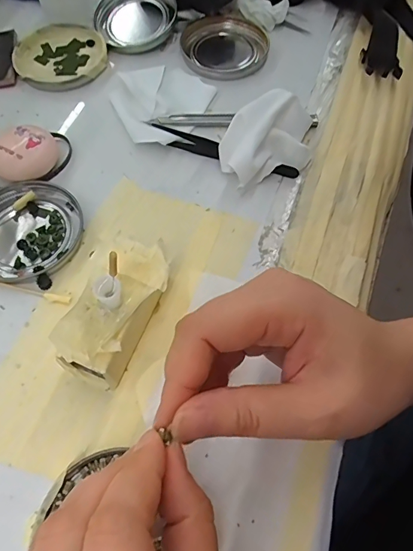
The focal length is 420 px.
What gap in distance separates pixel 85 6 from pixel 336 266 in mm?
340

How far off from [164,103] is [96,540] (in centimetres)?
31.3

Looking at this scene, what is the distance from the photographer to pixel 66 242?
28.7 centimetres

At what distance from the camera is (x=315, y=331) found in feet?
0.535

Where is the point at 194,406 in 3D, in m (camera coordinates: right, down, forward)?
(-0.005, 0.049, 0.157)

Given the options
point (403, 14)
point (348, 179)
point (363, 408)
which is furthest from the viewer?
point (403, 14)

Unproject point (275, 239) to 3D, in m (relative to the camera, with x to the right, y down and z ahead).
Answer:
(0.047, -0.025, 0.288)

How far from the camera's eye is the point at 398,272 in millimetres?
1085

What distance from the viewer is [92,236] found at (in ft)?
0.953

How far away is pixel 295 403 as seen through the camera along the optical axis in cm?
16.1

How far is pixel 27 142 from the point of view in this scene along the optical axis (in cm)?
30.0

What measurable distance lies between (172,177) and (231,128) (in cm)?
5.6

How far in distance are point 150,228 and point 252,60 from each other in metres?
0.191

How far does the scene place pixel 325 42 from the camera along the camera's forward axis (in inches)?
15.24

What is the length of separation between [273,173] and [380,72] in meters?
0.132

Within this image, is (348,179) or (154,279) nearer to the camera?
(154,279)

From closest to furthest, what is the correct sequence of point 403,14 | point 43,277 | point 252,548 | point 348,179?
point 252,548, point 43,277, point 348,179, point 403,14

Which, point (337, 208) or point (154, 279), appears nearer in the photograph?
point (154, 279)

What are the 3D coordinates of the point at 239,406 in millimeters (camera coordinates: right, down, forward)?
(13, 50, 161)

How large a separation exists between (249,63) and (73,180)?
18.6 cm

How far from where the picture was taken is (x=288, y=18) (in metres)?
0.393

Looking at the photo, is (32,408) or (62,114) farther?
(62,114)

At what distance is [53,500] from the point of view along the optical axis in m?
0.210
